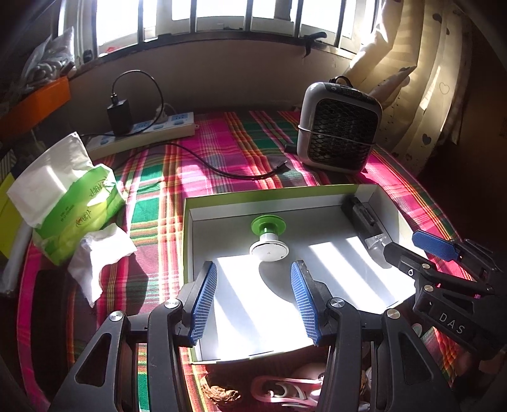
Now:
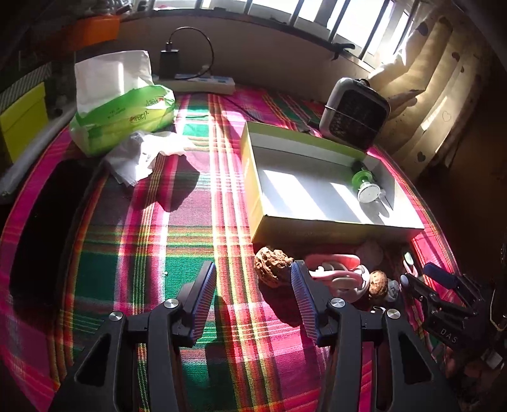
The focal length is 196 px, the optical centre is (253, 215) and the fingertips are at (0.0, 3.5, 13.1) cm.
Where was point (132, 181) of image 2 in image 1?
[90, 302]
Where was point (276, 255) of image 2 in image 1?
[225, 396]
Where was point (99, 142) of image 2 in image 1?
[58, 254]
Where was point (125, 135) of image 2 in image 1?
[78, 241]
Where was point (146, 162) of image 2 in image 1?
[96, 278]
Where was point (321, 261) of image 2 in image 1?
[271, 382]
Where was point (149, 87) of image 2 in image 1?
[89, 173]
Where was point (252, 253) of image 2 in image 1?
[206, 382]
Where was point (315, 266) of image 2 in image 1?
[265, 389]
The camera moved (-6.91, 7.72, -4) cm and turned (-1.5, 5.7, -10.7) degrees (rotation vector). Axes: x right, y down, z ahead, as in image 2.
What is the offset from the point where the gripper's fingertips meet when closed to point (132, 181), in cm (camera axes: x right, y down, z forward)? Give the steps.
Match in image 1: (90, 302)
Lens distortion: too large to triangulate
Depth by eye ≈ 14.8 cm
Right of the camera ≈ -10.7 cm
Down from the camera ≈ -3.0 cm
From the fingertips = (right, down, depth) − fingertips = (-10.7, -3.0, 14.8) − (0.0, 3.5, 13.1) = (-10.7, -6.5, 1.7) cm
If I closed now, would that point be between the fingertips? no
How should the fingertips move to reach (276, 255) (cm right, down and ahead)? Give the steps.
Match in image 1: (225, 396)
Lens distortion: too large to triangulate
Depth by eye ≈ 12.4 cm
Right of the camera = (x − centre x) × depth / focal length = (276 − 253) × 12.4 / 196 = 1.5 cm
Down from the camera = (y − centre y) × depth / focal length = (255 − 215) × 12.4 / 196 = 2.5 cm
From the fingertips = (right, down, depth) − fingertips = (1.5, 2.5, 12.4) − (0.0, 3.5, 13.1) = (1.5, -1.0, -0.7) cm
If I closed now, would that point be between the fingertips? maybe
